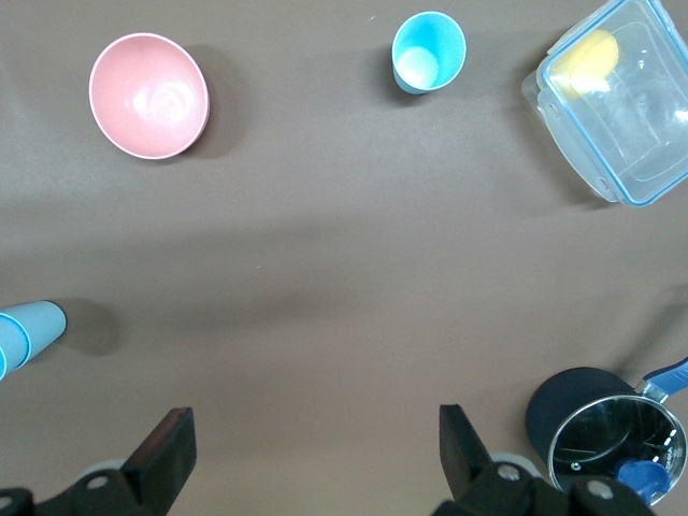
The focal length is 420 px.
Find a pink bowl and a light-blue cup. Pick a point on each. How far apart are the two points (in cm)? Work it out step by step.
Pink bowl: pixel (146, 86), depth ≈ 49.7 cm
Light-blue cup: pixel (428, 47), depth ≈ 49.1 cm
Offset across the image ≈ 34.1 cm
Depth offset = 49.7 - 49.1 = 0.6 cm
Total distance = √(offset across the image² + depth offset²) = √(34.1² + 0.6²) = 34.1 cm
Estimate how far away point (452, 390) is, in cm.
59.0
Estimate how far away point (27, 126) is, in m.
0.52
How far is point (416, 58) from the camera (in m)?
0.50
